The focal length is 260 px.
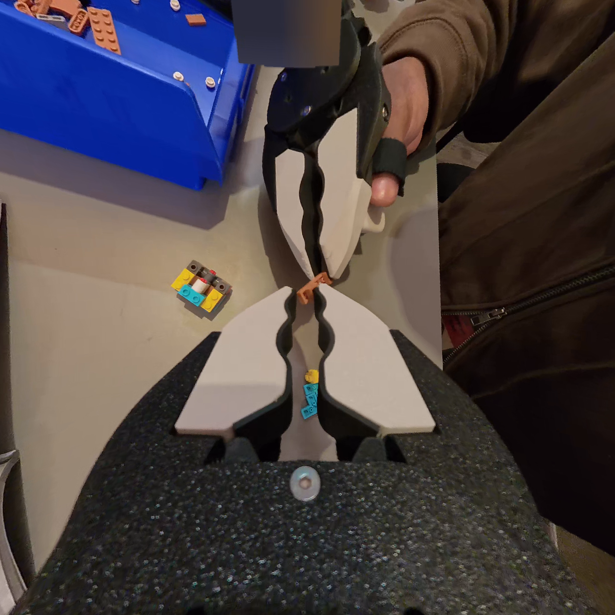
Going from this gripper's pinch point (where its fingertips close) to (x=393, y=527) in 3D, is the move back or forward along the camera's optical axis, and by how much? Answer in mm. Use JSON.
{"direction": "back", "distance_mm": 100}

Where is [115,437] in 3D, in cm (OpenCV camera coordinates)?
(-4.6, 3.1, 6.2)

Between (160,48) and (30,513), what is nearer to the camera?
(30,513)

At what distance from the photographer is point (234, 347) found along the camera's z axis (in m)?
0.087

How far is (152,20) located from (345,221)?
27.6 cm

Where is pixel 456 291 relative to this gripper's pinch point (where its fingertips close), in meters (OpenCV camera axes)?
(0.174, -0.009, 0.156)

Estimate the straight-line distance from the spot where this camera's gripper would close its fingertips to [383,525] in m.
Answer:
0.111

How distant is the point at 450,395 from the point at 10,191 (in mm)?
285

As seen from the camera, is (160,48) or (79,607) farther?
(160,48)

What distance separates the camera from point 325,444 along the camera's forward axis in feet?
0.707

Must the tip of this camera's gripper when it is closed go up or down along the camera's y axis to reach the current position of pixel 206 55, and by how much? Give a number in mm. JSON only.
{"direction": "up", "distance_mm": 225}

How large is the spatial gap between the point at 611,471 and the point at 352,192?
0.869 feet

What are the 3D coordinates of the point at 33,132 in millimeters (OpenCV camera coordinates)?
(-189, -121, 178)

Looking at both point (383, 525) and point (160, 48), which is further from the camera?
point (160, 48)

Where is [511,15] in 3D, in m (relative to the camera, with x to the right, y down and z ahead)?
(0.194, -0.278, 0.246)

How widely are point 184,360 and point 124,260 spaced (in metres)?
0.155

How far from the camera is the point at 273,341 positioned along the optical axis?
90 millimetres

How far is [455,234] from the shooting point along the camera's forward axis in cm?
30.3

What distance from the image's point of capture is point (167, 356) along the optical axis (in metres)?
0.190

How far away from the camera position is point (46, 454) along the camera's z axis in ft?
0.522

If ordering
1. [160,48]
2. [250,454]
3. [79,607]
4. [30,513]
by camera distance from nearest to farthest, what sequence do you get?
[79,607], [250,454], [30,513], [160,48]

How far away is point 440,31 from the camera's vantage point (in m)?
0.205

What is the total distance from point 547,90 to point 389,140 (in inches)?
10.31

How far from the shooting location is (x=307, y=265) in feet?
0.528

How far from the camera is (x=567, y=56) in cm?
24.5

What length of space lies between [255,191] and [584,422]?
32.5 cm

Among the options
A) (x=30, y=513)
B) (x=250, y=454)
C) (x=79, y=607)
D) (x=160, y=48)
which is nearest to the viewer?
(x=79, y=607)
